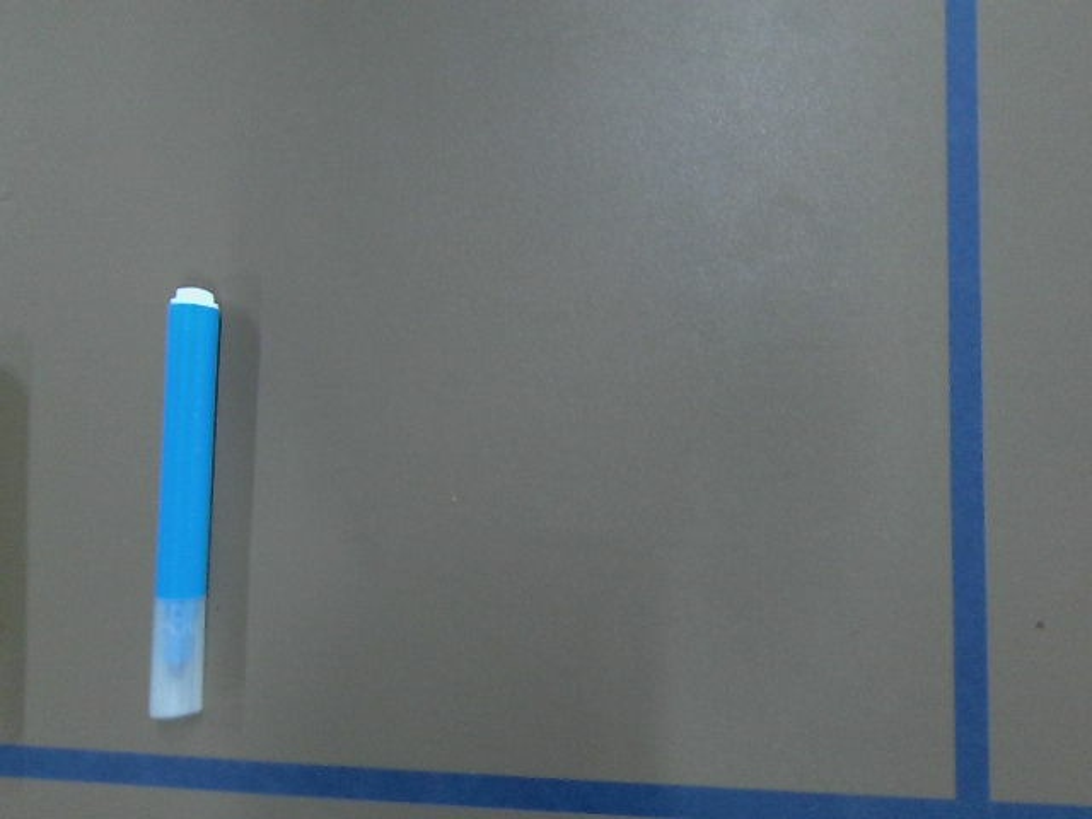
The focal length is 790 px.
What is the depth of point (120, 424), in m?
0.267
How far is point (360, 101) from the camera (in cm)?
27.3
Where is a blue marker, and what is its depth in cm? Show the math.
Pixel: (191, 314)
Endpoints: (175, 716), (195, 289)
Size in pixels = sqrt((195 - 175)**2 + (716 - 289)**2) = 427 px
Real size ~ 13.6 cm
Distance = focal length * real size / size in pixels = 790 * 13.6 / 427 = 25.2 cm
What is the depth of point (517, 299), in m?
0.262
